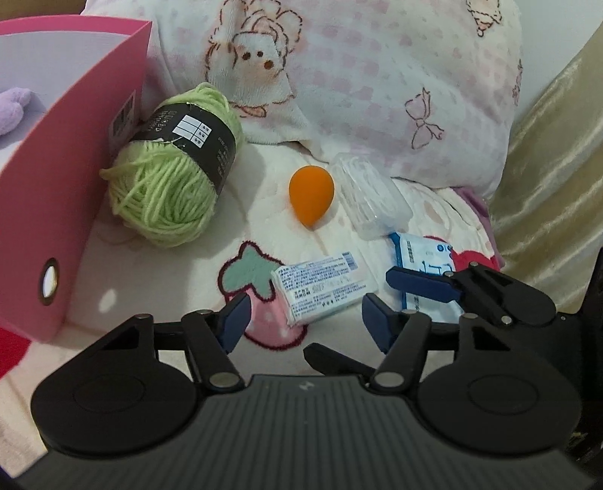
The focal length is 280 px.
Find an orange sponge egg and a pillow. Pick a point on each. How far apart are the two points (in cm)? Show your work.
Orange sponge egg: at (312, 196), depth ≈ 21.1 cm
Pillow: at (377, 75), depth ≈ 23.6 cm
Gap in the image plane ≈ 14.3 cm
Depth gap = 23.6 - 21.1 = 2.5 cm
Straight-line distance = √(gap in the image plane² + depth gap²) = √(14.3² + 2.5²) = 14.5 cm
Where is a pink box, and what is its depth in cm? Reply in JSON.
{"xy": [75, 189], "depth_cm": 10.6}
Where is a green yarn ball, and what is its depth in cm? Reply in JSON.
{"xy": [170, 189], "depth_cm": 12.4}
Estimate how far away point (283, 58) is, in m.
0.20
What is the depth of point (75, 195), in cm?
10.8
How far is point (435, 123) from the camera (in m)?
0.27
